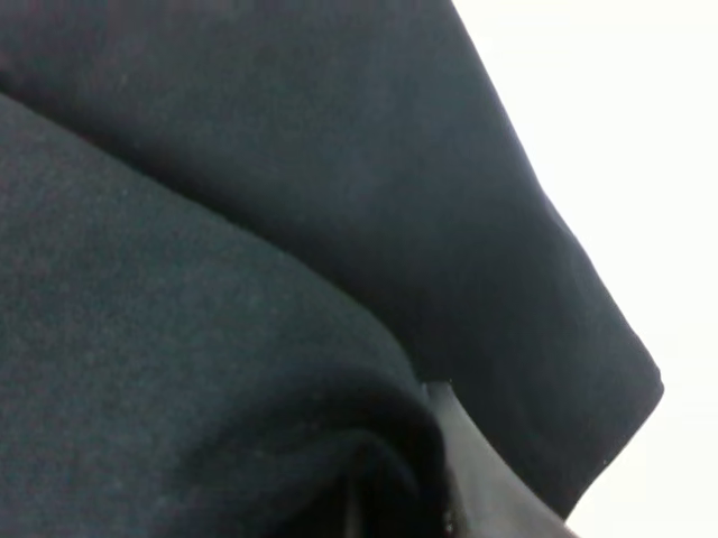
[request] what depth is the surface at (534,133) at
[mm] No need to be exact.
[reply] That's 274 mm.
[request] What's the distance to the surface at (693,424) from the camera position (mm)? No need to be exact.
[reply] Looks like 285 mm.
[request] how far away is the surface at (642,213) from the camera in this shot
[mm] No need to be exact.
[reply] 287 mm, roughly.
